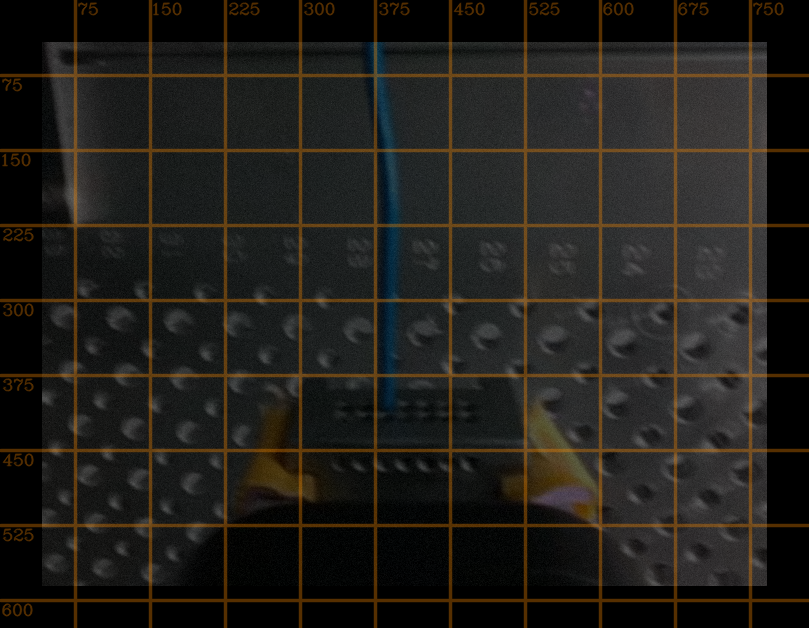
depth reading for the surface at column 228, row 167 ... 20.6 cm.
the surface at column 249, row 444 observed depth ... 23.4 cm.
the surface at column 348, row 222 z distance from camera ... 20.6 cm.
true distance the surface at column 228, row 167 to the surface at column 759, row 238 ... 15.3 cm.
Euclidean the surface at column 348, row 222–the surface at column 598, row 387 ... 9.1 cm.
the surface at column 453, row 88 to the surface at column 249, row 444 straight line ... 13.4 cm.
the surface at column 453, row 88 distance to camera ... 19.1 cm.
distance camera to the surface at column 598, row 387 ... 21.0 cm.
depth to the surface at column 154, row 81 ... 20.1 cm.
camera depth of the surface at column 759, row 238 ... 19.1 cm.
